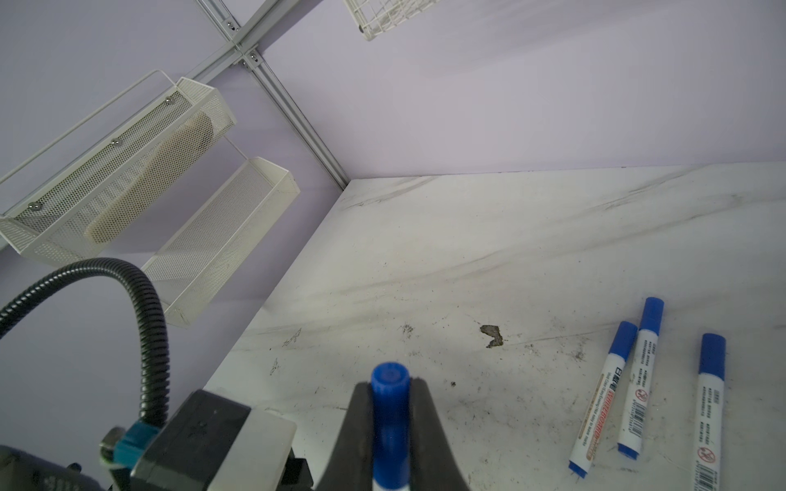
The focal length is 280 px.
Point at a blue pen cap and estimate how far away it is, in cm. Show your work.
Location: (653, 305)
Edges: (649, 330), (655, 297)
Apparent span = √((655 - 649)² + (330 - 297)²) = 34 px
Physical span ≈ 3.2 cm
Depth = focal length · physical span / apparent span = 280 · 3.2 / 34 = 26.4 cm
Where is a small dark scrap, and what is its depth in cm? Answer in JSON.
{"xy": [489, 329], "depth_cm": 34.6}
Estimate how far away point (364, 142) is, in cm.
65.6
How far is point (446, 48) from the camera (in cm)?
39.5
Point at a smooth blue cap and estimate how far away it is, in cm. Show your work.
Location: (713, 343)
Edges: (711, 374), (715, 334)
Apparent span = √((715 - 711)² + (374 - 334)²) = 40 px
Physical span ≈ 3.2 cm
Depth = focal length · physical span / apparent span = 280 · 3.2 / 40 = 22.4 cm
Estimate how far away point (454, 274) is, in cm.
42.2
